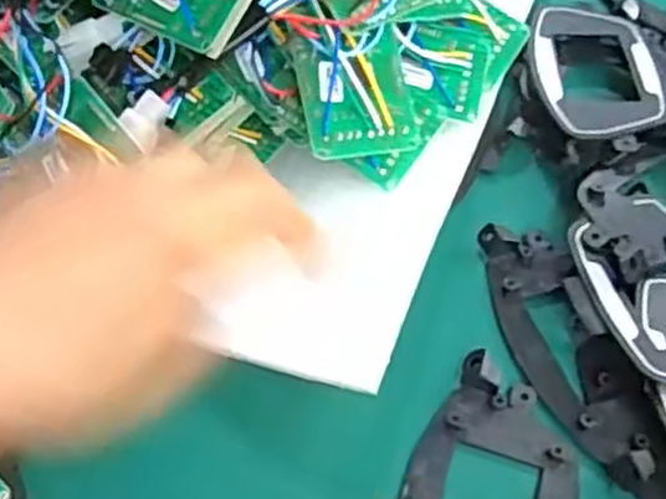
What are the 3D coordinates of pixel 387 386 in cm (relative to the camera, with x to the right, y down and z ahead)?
(2.2, 5.8, 36.1)

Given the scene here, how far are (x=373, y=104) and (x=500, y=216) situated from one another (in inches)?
3.37

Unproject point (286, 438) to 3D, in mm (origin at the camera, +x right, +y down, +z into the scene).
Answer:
(-20, 78, 345)

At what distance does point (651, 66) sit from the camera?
451mm

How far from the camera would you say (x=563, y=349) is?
0.37 meters

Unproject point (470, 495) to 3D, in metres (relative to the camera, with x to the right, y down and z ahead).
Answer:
(0.052, 0.096, 0.334)

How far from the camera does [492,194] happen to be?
423mm

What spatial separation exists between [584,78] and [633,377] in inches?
6.97

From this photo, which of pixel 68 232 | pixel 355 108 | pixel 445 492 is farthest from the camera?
pixel 355 108

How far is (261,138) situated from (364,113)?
2.21 inches

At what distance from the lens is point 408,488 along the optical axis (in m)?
0.33

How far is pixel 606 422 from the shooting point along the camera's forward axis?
0.35 metres

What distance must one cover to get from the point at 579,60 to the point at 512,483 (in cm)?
24.4

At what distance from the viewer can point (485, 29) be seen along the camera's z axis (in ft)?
1.45

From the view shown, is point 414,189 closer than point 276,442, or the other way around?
point 276,442

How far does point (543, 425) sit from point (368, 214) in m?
0.11

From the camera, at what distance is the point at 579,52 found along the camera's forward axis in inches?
18.80

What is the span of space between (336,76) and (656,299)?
16.7 cm

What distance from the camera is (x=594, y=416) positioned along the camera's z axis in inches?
13.89

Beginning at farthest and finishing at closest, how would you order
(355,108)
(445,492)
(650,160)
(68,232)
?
(650,160) > (355,108) > (445,492) > (68,232)

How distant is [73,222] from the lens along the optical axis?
0.746ft

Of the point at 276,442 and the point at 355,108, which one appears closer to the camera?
the point at 276,442
